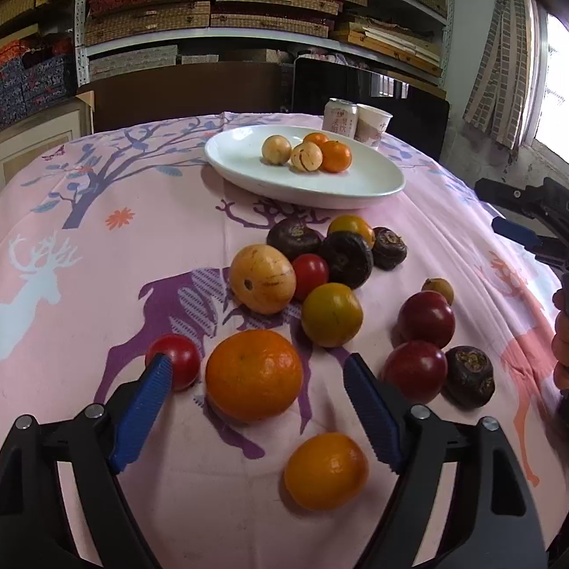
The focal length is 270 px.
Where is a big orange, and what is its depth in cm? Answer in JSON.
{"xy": [253, 374], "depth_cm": 11.0}
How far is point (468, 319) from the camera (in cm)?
17.7
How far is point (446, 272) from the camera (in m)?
0.217
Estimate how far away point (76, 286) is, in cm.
17.8
